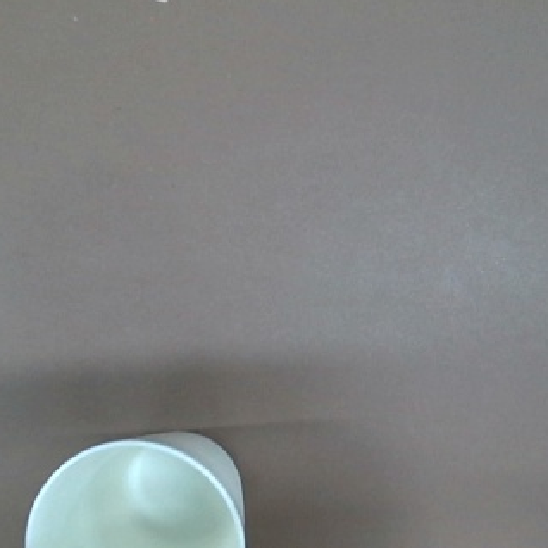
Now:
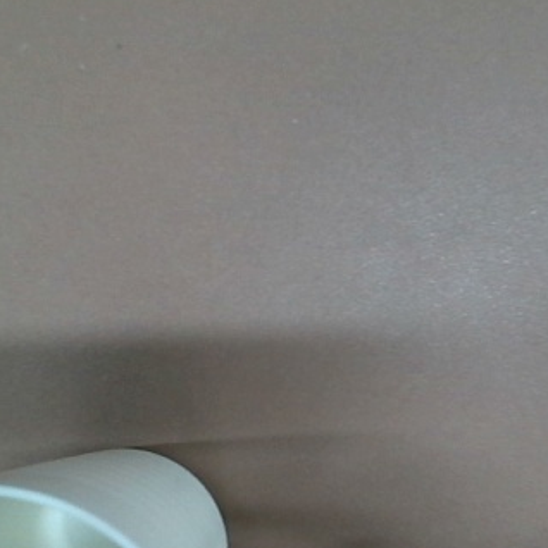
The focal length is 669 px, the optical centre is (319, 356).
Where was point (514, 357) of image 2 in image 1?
[417, 373]
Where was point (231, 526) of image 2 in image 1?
[245, 481]
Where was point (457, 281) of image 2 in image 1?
[381, 326]
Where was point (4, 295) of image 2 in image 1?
[102, 337]
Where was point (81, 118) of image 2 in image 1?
[150, 228]
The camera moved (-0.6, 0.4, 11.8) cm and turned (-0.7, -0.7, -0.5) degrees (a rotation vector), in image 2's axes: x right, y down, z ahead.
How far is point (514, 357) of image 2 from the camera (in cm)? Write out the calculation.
Same point in image 1: (417, 373)
Lens distortion: small
Corrected for the turn = (417, 373) rotated by (0.7, 0.7, 0.5) degrees = (425, 366)
Disparity in x = 425 - 514 = -89 px
Pixels from centre = 425 - 319 = 106 px
Depth = (focal length · move right - pixels from centre · move ahead) / disparity = (669 · (-0.6) - 106 · 11.8) / (-89) = (-401.4 - 1250.8) / (-89) = -1652.2 / (-89) = 18.6 cm
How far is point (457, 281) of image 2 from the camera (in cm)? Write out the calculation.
Same point in image 1: (381, 326)
Lens distortion: small
Corrected for the turn = (381, 326) rotated by (0.7, 0.7, 0.5) degrees = (390, 318)
Disparity in x = 390 - 457 = -67 px
Pixels from centre = 390 - 319 = 71 px
Depth = (focal length · move right - pixels from centre · move ahead) / disparity = (669 · (-0.6) - 71 · 11.8) / (-67) = (-401.4 - 837.8) / (-67) = -1239.2 / (-67) = 18.5 cm
